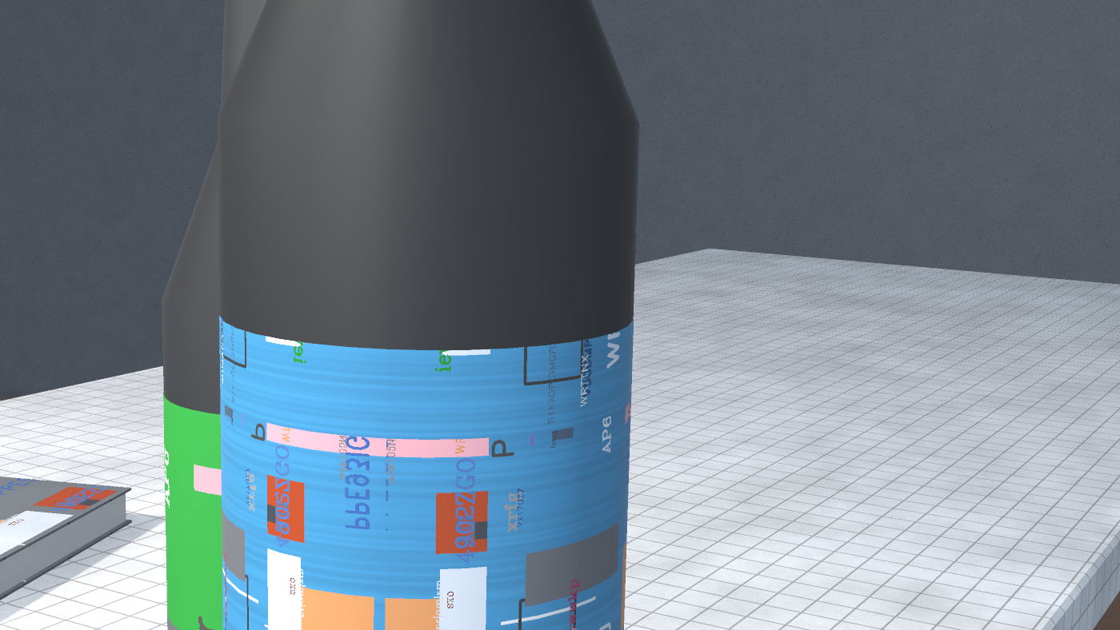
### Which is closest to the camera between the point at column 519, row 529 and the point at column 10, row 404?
The point at column 519, row 529 is closer to the camera.

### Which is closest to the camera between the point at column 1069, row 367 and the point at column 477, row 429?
The point at column 477, row 429 is closer to the camera.

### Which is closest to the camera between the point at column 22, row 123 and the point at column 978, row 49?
The point at column 978, row 49 is closer to the camera.

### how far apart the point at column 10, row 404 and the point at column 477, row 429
The distance is about 68 centimeters.

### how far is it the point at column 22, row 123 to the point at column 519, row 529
Around 437 centimeters, point to point.

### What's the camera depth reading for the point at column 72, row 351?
438 centimeters or so.

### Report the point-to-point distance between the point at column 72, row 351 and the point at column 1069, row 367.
They're about 374 centimeters apart.

